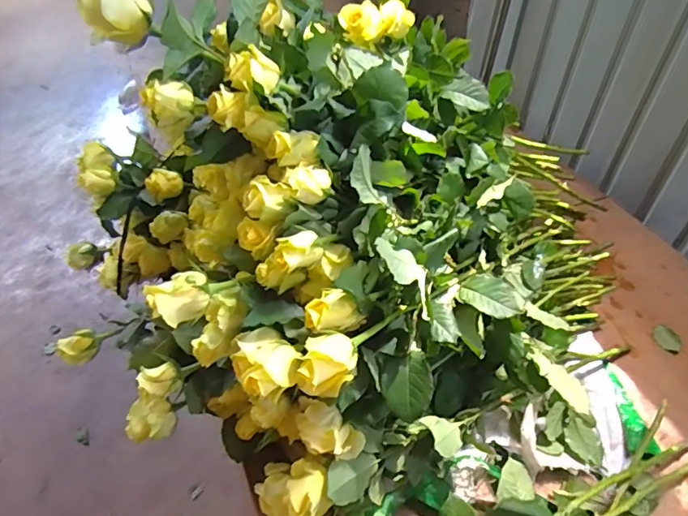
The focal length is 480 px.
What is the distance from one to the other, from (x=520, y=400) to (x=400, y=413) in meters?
0.255

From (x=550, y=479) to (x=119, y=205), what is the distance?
2.366 feet

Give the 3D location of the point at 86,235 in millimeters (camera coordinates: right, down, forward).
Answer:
(-1042, -91, 1936)

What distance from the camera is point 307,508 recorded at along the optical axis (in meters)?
0.467

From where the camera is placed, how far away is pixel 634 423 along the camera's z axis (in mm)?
659

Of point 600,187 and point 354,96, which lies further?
point 600,187

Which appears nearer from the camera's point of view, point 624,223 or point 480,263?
point 480,263

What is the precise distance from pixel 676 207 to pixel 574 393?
0.775 m

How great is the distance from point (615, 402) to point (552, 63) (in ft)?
3.091

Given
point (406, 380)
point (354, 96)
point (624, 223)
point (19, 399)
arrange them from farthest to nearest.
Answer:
1. point (19, 399)
2. point (624, 223)
3. point (354, 96)
4. point (406, 380)

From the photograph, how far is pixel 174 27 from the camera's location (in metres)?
0.448

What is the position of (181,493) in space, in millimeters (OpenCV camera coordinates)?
(-442, 639, 1300)

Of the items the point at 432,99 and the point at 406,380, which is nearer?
the point at 406,380

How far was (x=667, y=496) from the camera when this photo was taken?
606 mm

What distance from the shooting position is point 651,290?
870 mm

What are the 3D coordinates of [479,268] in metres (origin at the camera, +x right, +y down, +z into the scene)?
(0.171, 0.013, 0.608)

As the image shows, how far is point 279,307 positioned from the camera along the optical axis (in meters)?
0.476

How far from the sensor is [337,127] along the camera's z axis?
519 mm

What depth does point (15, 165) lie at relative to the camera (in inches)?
91.75

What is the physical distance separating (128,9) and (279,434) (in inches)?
17.86

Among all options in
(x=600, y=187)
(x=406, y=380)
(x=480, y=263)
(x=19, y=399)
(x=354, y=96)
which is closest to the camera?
(x=406, y=380)

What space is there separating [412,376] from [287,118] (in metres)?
0.288

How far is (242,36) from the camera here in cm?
48.7
